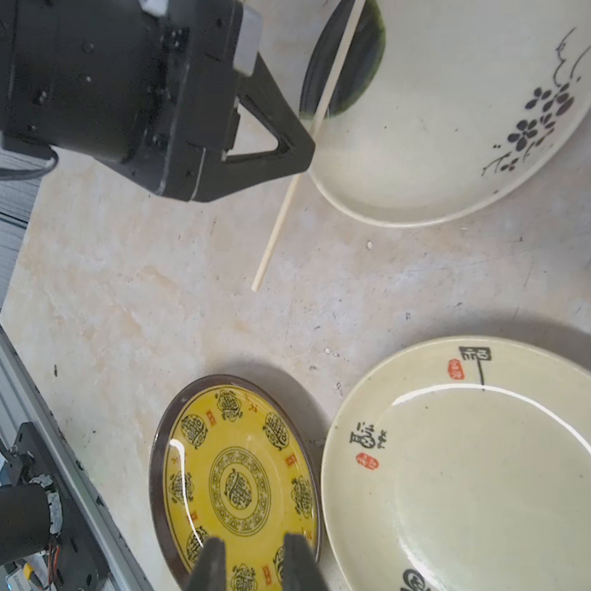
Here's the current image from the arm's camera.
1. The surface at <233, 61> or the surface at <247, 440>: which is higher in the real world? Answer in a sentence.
The one that's higher is the surface at <233, 61>.
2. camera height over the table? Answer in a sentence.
The lens's height over the table is 23.1cm.
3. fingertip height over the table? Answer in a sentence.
The tool tip's height over the table is 15.1cm.
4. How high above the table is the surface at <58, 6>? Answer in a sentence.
The surface at <58, 6> is 17.6cm above the table.
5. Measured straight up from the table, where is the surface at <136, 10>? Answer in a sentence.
Relative to the table, the height of the surface at <136, 10> is 15.5cm.
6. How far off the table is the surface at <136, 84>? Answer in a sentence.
Measured up from the table, the surface at <136, 84> is at 14.9cm.
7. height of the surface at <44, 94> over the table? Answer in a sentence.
The surface at <44, 94> is 17.2cm above the table.
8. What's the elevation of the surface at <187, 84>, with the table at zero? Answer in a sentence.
The surface at <187, 84> is 14.1cm above the table.
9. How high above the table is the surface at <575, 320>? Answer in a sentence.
Measured up from the table, the surface at <575, 320> is at 0.0cm.
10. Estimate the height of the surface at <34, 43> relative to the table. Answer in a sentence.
The surface at <34, 43> is 17.9cm above the table.
